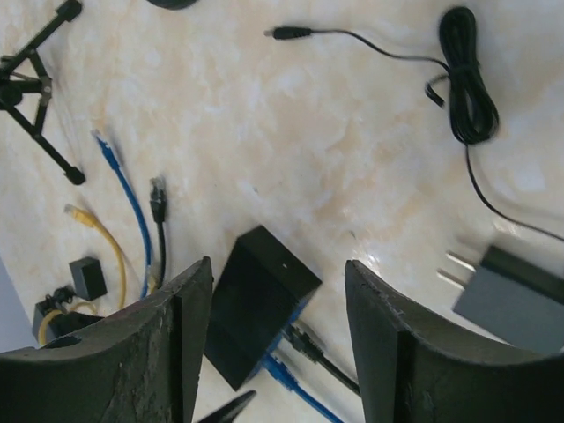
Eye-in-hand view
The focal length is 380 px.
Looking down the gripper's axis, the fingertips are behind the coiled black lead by 0.078 meters.
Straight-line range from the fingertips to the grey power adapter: 0.119 meters.
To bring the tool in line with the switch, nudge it left.
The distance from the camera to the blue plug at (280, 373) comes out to 0.307 meters.
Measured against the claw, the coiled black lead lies right.
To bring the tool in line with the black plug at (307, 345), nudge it right.
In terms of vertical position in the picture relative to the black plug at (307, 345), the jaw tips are further up.
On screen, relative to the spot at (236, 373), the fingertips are higher.
